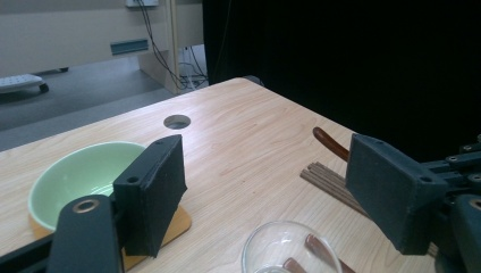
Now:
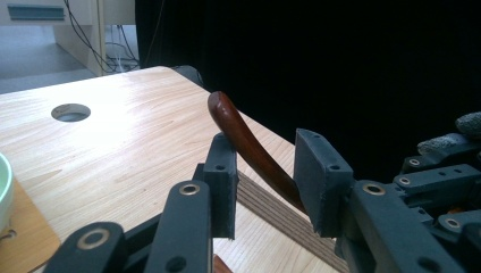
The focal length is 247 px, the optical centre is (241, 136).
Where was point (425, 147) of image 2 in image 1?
moved
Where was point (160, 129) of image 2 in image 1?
[247, 131]
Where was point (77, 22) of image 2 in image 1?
[158, 49]
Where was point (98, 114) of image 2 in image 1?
[196, 121]
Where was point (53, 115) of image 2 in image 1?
[165, 124]
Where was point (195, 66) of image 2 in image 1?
[258, 75]
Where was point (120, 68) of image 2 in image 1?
[191, 84]
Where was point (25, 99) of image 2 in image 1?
[144, 114]
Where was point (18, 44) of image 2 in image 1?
[114, 74]
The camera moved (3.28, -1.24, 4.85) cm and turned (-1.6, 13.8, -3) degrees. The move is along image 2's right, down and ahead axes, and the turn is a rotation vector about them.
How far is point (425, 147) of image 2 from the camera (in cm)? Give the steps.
In image 1: it moved, so can't triangulate
Depth ~ 15.6 cm
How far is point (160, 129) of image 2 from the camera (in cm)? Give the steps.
In image 1: (247, 131)
Lens distortion: small
Corrected for the turn = (247, 131) rotated by (1.6, -13.8, 3) degrees = (187, 123)
Parallax in x = 187 - 160 = 27 px
Pixels from centre = 187 - 241 = -54 px
Depth = (focal length * move right - pixels from centre * move ahead) / parallax = (247 * 3.28 - (-54) * 4.85) / 27 = (810.16 - (-261.9)) / 27 = 1072.06 / 27 = 39.7 cm
